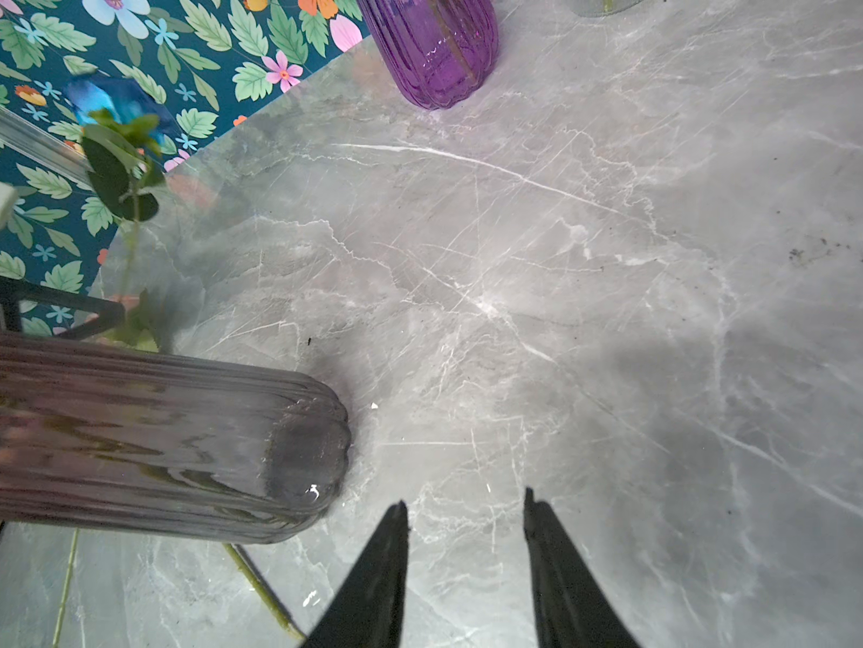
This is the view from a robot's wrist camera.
Centering the tool tip on the purple vase at (x=436, y=36) calls for a sideways translation of 20mm to the left.
The vertical component of the purple vase at (x=436, y=36)'s offset from the gripper axis, in the wrist image, is 143mm up.
Along the tool axis, the purple vase at (x=436, y=36) sits beyond the tool tip by 310mm.
